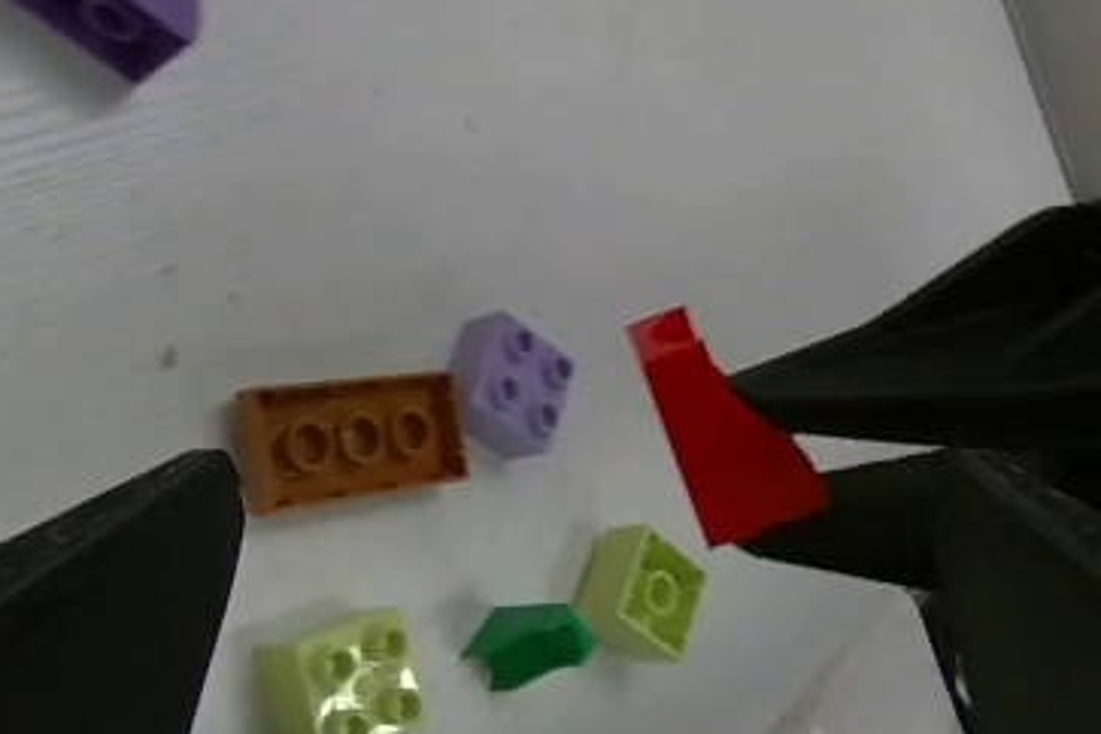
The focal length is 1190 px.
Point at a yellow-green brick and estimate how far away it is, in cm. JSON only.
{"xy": [638, 599], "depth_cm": 36.4}
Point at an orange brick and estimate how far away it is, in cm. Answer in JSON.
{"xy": [356, 435], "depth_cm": 31.7}
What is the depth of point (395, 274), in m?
0.344
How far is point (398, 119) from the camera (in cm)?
35.6
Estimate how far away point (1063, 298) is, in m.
0.199
